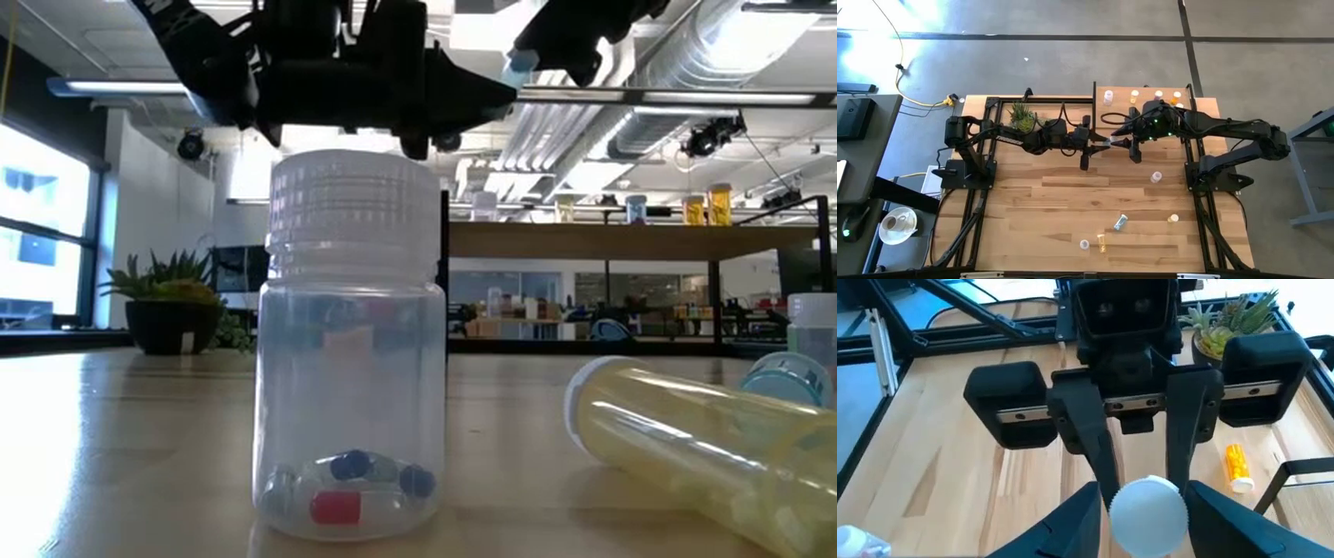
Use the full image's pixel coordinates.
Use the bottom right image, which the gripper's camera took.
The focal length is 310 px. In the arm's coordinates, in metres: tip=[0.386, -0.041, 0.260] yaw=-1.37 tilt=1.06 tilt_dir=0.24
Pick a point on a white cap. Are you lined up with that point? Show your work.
White cap: at (1147, 518)
Spot straight below the gripper: (1147, 492)
Offset right in the image ≈ 0.000 m
Offset up in the image ≈ -0.011 m
Image right, in the arm's axes = (cos(yaw), sin(yaw)) = (cos(-1.37), sin(-1.37)) = (0.199, -0.980)
Image up, in the arm's axes = (-sin(yaw), cos(yaw)) = (0.980, 0.199)
Move = offset right × image right + offset up × image up = 0.000 × (0.199, -0.980) + (-0.011) × (0.980, 0.199) = (-0.011, -0.002) m
Goal = tip + move = (0.386, -0.041) + (-0.011, -0.002) = (0.375, -0.043) m
Length of the move = √((-0.011)² + (-0.002)²) = 0.011 m
Lined up (within 0.02 m)? 0.011 < 0.02, so yes
